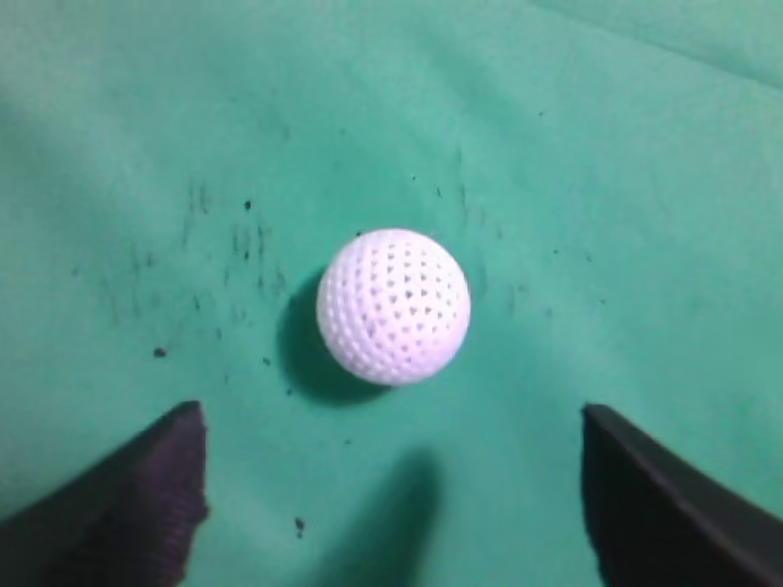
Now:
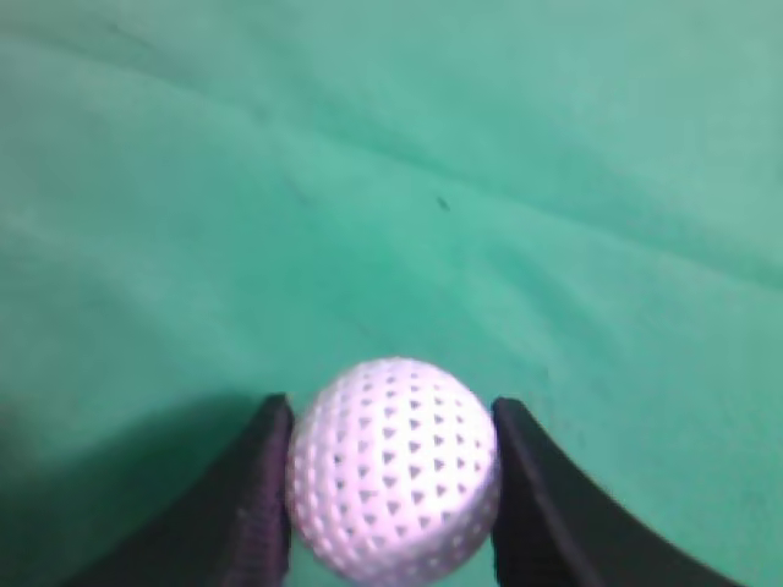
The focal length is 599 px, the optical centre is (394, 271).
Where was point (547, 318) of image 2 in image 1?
[467, 119]
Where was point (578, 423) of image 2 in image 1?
[504, 239]
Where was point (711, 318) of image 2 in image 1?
[643, 119]
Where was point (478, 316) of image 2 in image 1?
[393, 116]
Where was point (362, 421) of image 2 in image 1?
moved
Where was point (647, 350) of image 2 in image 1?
[576, 155]
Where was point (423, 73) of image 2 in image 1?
out of view
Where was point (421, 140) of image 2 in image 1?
out of view
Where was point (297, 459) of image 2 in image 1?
moved
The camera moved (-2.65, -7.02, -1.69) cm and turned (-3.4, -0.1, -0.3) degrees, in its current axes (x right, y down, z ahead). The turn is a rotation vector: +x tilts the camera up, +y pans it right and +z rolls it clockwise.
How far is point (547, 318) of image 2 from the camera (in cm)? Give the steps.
Same point in image 1: (467, 119)
Lens distortion: small
With the camera's turn undone = (467, 119) rotated by (3.4, 0.1, 0.3) degrees = (470, 81)
Shift in y = 81 - 318 = -237 px
Pixels from centre = 81 - 271 = -190 px
Depth = (focal length * move down - pixels from centre * move ahead) / shift = (599 * (-7.02) - (-190) * (-1.69)) / (-237) = (-4204.98 - 321.1) / (-237) = -4526.08 / (-237) = 19.1 cm
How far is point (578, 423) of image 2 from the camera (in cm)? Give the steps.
Same point in image 1: (504, 239)
Lens distortion: small
With the camera's turn undone = (504, 239) rotated by (3.4, 0.1, 0.3) degrees = (506, 204)
Shift in y = 204 - 423 = -219 px
Pixels from centre = 204 - 271 = -67 px
Depth = (focal length * move down - pixels from centre * move ahead) / shift = (599 * (-7.02) - (-67) * (-1.69)) / (-219) = (-4204.98 - 113.23) / (-219) = -4318.21 / (-219) = 19.7 cm
